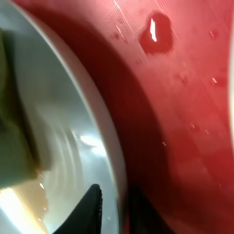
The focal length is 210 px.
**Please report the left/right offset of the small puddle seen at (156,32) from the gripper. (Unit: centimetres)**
1.4 centimetres to the right

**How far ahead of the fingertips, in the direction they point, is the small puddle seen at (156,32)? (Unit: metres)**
0.005 metres

